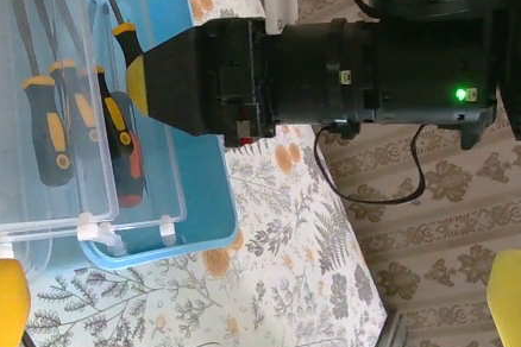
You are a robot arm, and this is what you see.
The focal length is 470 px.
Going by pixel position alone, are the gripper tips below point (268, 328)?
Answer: no
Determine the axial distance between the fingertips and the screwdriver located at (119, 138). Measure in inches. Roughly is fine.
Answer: approximately 7 inches
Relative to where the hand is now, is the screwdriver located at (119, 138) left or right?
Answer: left
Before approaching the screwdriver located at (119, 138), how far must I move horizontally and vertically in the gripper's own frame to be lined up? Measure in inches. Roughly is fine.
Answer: left 3 inches, down 3 inches
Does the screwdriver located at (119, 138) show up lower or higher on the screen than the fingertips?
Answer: higher
